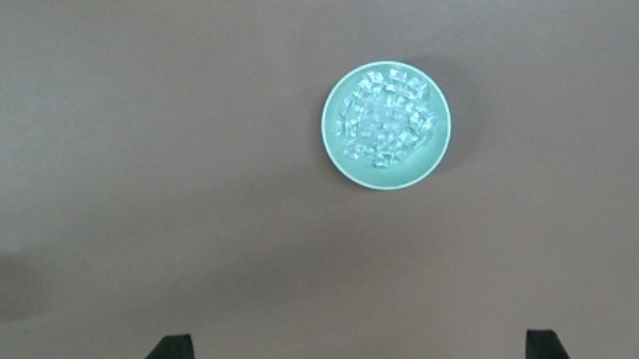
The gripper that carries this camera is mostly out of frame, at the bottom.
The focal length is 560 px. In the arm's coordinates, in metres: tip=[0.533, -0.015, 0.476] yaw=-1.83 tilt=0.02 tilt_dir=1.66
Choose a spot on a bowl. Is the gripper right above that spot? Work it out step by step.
Bowl: pixel (403, 175)
Where the gripper would land: (392, 141)
Offset right in the image ~ 0.011 m
Offset up in the image ~ -0.035 m
Image right, in the arm's axes = (cos(yaw), sin(yaw)) = (cos(-1.83), sin(-1.83)) = (-0.256, -0.967)
Image up, in the arm's axes = (-sin(yaw), cos(yaw)) = (0.967, -0.256)
Move = offset right * image right + offset up * image up = 0.011 * (-0.256, -0.967) + (-0.035) * (0.967, -0.256) = (-0.037, -0.002) m
Target = tip + move = (0.533, -0.015) + (-0.037, -0.002) = (0.496, -0.017) m
Distance to move = sqrt((-0.037)**2 + (-0.002)**2) = 0.037 m
Lined up (within 0.02 m)? 0.037 >= 0.02, so no
